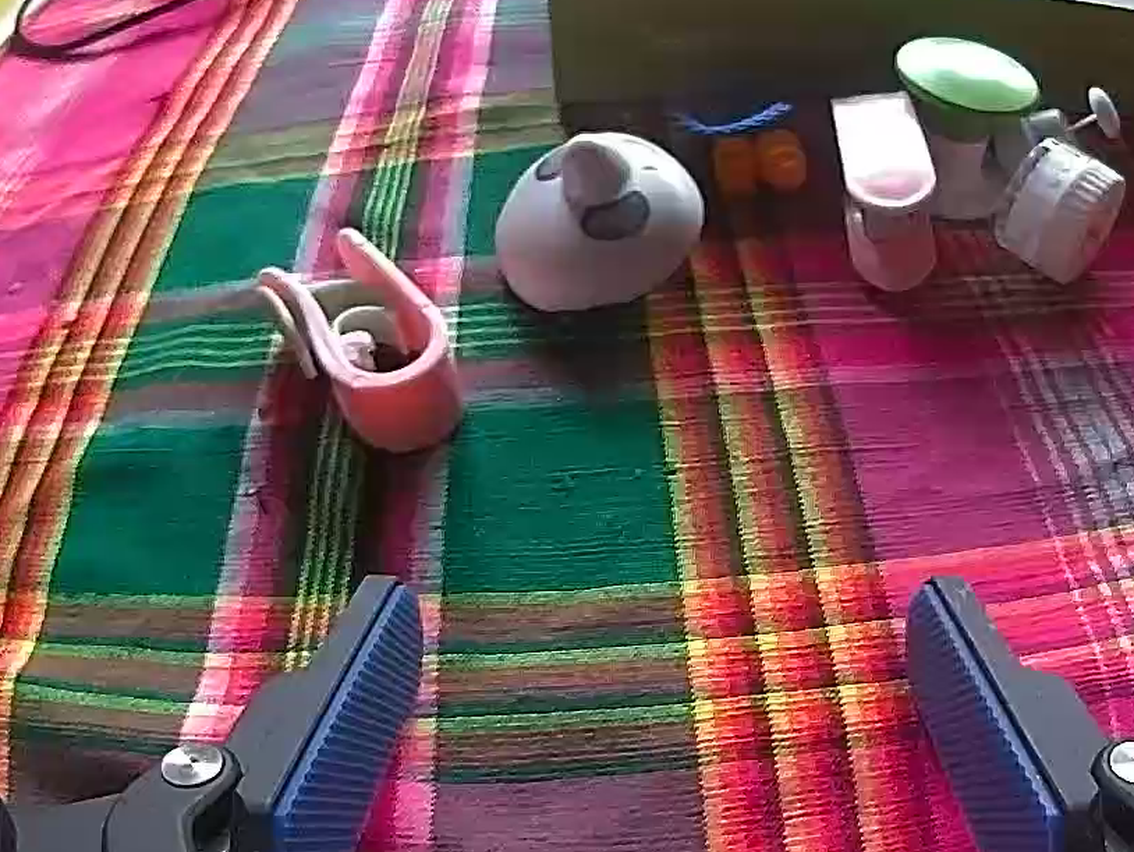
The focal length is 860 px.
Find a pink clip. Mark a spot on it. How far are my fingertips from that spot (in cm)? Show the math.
Where the fingertips would meet: pixel (661, 593), depth ≈ 13.1 cm
Pink clip: pixel (365, 318), depth ≈ 14.6 cm
Forward = object depth - fingertip depth = 14.6 - 13.1 = 1.5 cm
Right of the fingertips ≈ -5.2 cm
Down from the fingertips ≈ -4.4 cm
Straight-line distance = sqrt(forward^2 + right^2 + down^2) = sqrt(1.5^2 + (-5.2)^2 + (-4.4)^2) = 7.0 cm
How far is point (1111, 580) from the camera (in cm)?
12.5
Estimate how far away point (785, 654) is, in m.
0.119
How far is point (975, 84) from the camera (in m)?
0.170
